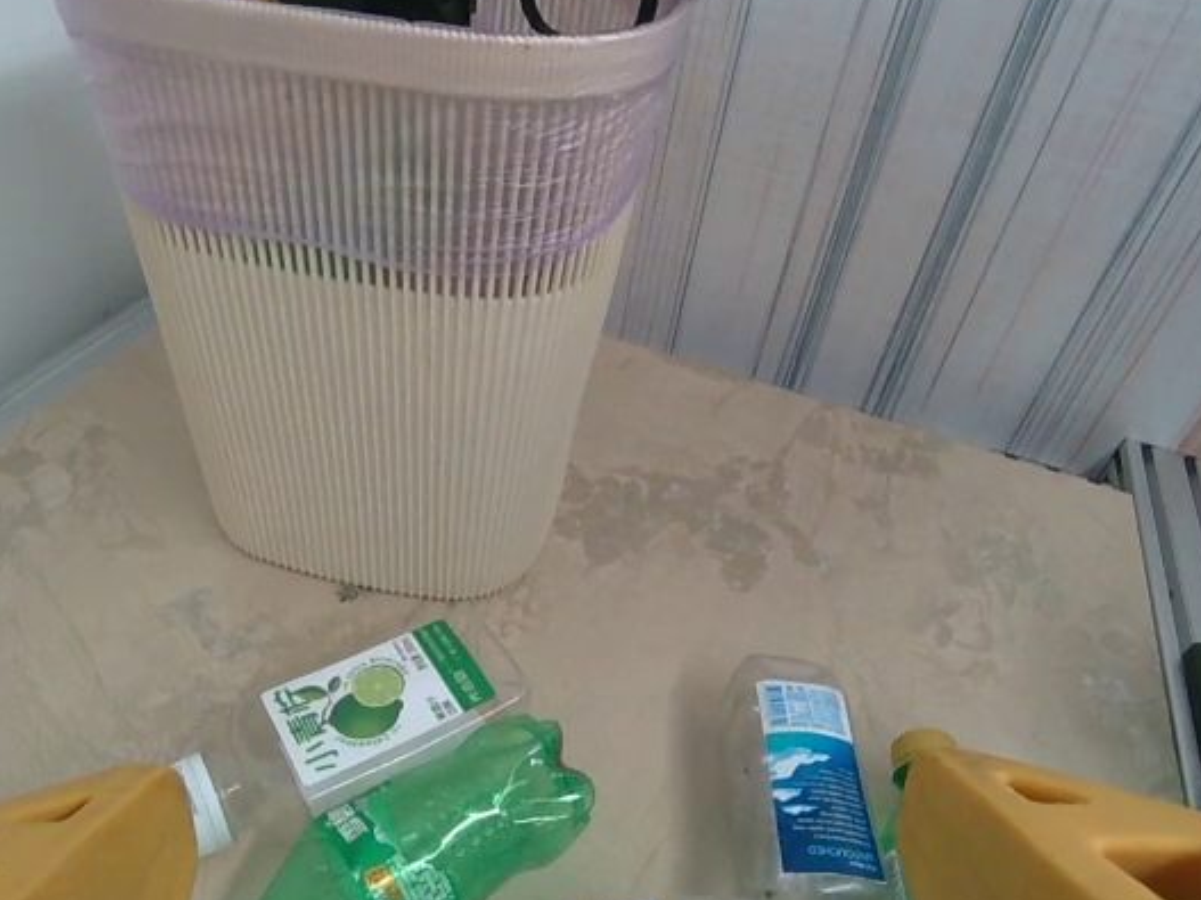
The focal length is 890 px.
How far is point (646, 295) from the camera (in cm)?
76.3
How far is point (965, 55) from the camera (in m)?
0.572
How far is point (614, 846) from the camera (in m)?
0.396
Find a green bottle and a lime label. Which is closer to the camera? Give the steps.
Green bottle: pixel (399, 862), depth ≈ 32.7 cm
Lime label: pixel (386, 698), depth ≈ 39.6 cm
Compare the depths: 32.7 < 39.6
Closer to the camera: green bottle
